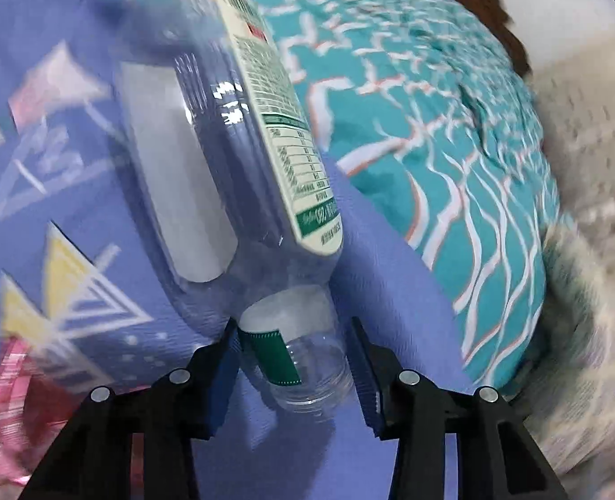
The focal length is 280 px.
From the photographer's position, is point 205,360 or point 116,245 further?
point 116,245

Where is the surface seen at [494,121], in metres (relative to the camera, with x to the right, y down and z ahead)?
(0.489, -0.337, 0.536)

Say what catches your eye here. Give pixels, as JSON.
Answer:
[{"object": "clear plastic bottle", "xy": [223, 161]}]

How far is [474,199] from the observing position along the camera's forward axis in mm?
288

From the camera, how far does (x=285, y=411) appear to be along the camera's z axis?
130mm

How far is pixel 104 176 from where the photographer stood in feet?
0.377

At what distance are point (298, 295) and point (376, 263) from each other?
0.061 metres

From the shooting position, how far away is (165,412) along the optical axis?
0.057 metres

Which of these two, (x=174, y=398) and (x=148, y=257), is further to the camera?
(x=148, y=257)

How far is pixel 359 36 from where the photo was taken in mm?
358

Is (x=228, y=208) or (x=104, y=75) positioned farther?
(x=104, y=75)

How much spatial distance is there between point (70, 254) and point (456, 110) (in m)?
0.652

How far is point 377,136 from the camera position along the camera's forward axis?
228mm

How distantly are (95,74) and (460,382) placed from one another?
33.8 cm

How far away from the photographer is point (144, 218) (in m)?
0.123

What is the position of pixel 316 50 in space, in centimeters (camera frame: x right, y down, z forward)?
(1.4, -23.6, 26.3)

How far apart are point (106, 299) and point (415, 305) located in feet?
0.548

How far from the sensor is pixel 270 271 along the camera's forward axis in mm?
97
